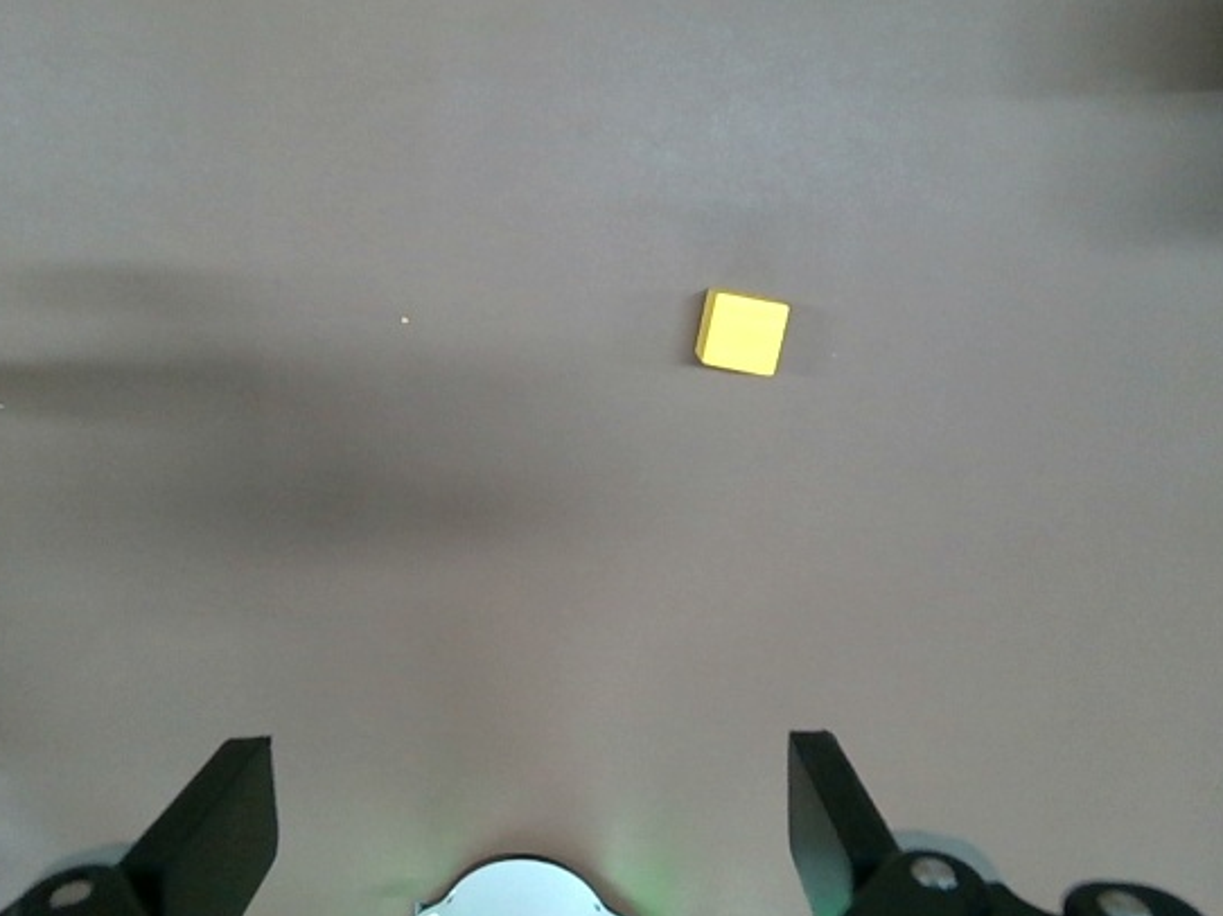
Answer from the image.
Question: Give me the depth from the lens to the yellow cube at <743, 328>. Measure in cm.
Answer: It's 58.3 cm away.

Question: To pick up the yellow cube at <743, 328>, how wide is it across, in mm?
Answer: Looks like 56 mm.

